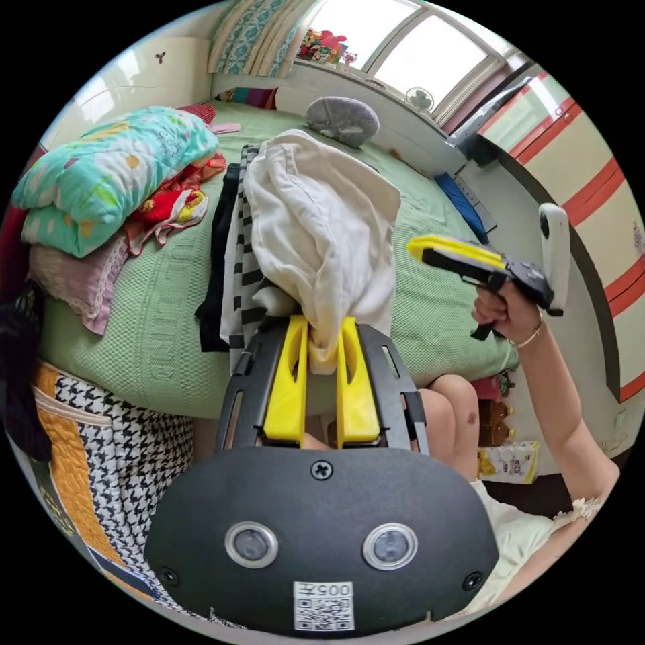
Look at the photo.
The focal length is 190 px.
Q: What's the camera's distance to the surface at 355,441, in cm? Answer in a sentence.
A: The surface at 355,441 appears at a camera distance of 6.3 cm.
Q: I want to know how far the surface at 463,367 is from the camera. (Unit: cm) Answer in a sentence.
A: Seen from the camera, the surface at 463,367 lies at a depth of 52.2 cm.
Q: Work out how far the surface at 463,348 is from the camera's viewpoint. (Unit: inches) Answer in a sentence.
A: Seen from the camera, the surface at 463,348 lies at a depth of 20.9 in.
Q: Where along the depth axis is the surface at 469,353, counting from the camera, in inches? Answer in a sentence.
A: The z-distance from the camera to the surface at 469,353 is 21.1 in.
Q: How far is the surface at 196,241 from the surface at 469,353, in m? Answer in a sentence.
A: The surface at 196,241 and the surface at 469,353 sit about 0.841 m from each other.
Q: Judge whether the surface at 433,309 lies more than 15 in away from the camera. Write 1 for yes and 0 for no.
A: 1
